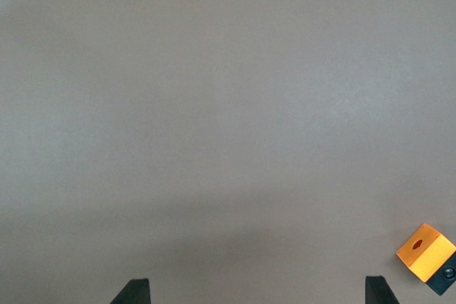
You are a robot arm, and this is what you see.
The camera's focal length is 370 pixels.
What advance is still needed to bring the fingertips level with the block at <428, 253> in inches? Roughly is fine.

About 14 inches

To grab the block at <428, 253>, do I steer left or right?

Right

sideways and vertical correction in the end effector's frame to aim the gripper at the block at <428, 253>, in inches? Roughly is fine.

9 inches right; 5 inches down

